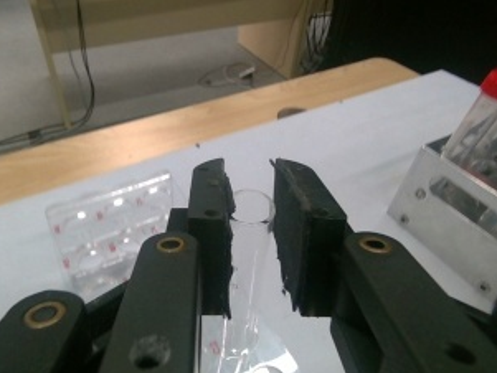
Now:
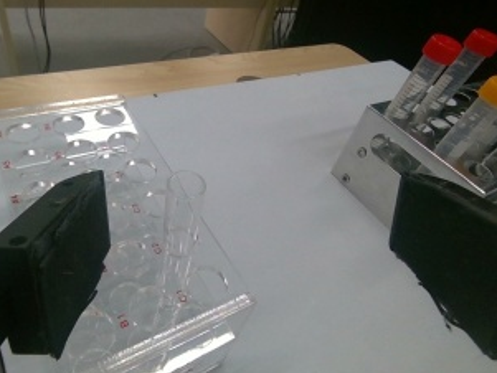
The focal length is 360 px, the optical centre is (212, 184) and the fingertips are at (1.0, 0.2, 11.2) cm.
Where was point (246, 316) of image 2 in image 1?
out of view
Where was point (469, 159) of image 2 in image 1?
out of view
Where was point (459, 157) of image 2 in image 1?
out of view
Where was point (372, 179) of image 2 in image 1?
[434, 221]
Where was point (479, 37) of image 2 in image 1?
out of view
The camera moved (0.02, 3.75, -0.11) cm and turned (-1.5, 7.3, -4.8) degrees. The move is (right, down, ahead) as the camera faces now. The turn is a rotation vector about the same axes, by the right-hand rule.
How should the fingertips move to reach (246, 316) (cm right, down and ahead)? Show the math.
Same point in image 1: out of view, so can't triangulate
Estimated depth ≈ 15.1 cm
Right of the camera = (x - centre x) * depth / focal length = (246 - 212) * 15.1 / 360 = 1.4 cm
Down from the camera = (y - centre y) * depth / focal length = (316 - 184) * 15.1 / 360 = 5.5 cm
Offset = (right, down, depth) - fingertips = (1.4, 5.5, 15.1) - (1.0, 0.2, 11.2) = (0.4, 5.3, 3.9) cm
Between the fingers? no
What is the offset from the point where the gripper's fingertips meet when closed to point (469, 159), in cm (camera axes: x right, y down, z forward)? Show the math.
Same point in image 1: out of view, so can't triangulate
Estimated depth ≈ 24.6 cm
Right of the camera ≈ 17.8 cm
Down from the camera ≈ -1.8 cm
Offset = (right, down, depth) - fingertips = (17.8, -1.8, 24.6) - (1.0, 0.2, 11.2) = (16.8, -2.0, 13.4) cm
Between the fingers? no
